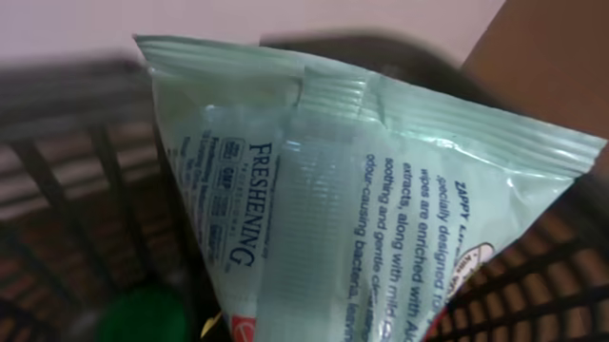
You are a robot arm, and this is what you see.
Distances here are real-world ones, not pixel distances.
Measure the straight-line distance from the spot at (x=108, y=76) to the spot at (x=509, y=25).
Answer: Roughly 0.841 m.
How far off is the spot at (x=509, y=25) from whoever took this picture?
Answer: 0.708 m or so.
Depth estimate for the spot at (x=108, y=76), please.
Answer: Depth: 0.173 m.
I'm wondering how far the spot at (x=558, y=69) is from the spot at (x=64, y=60).
Answer: It's about 0.873 m.
Tell me the distance from the viewpoint to the spot at (x=49, y=71).
Answer: Around 0.159 m.
